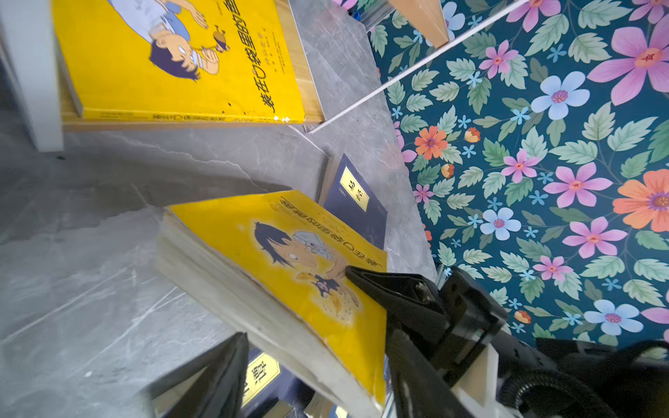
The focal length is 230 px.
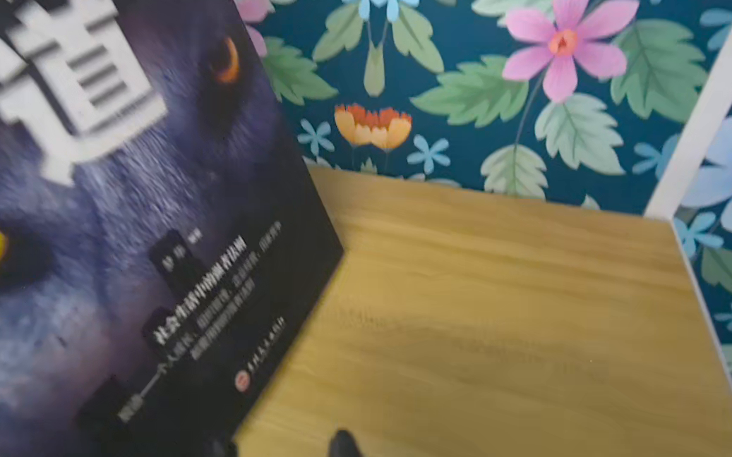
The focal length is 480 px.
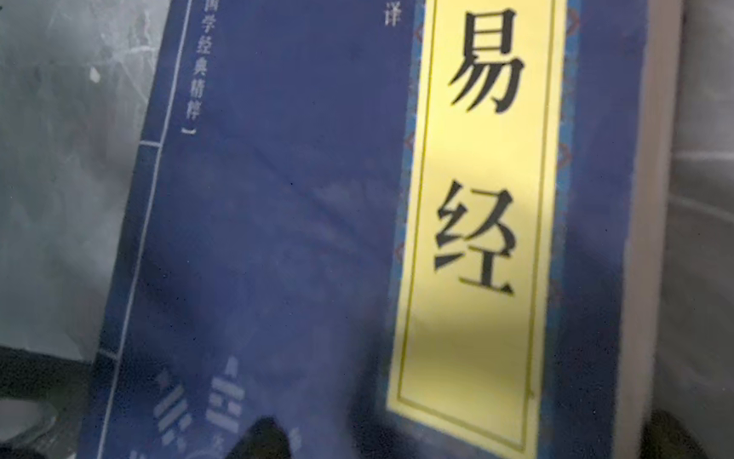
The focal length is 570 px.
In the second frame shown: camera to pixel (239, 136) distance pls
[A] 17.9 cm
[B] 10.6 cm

A

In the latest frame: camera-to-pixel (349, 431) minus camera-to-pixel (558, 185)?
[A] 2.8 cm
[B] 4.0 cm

A

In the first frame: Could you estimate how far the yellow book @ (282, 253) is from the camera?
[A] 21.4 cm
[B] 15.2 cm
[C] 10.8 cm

B

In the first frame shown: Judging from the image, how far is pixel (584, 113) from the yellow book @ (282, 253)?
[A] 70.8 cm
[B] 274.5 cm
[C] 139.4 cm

A

